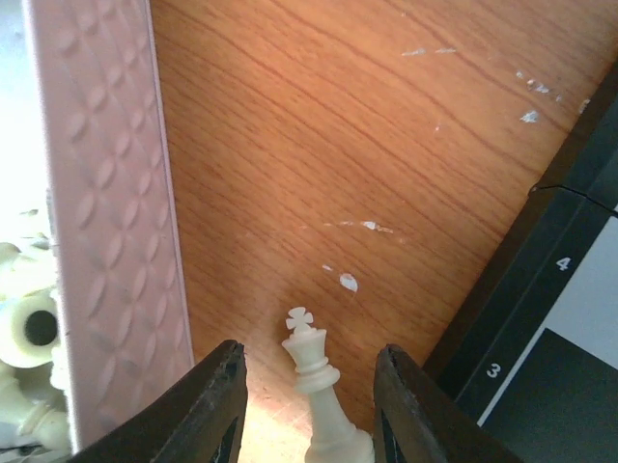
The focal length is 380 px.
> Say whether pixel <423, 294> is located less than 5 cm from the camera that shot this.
no
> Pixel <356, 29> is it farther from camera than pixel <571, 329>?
yes
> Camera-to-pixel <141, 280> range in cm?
About 9.3 cm.
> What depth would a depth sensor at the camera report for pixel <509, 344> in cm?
Pixel <509, 344> sits about 9.4 cm away.
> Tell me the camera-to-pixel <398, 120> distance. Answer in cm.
About 11.2 cm from the camera.
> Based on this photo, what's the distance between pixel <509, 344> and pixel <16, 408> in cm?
~13.7 cm
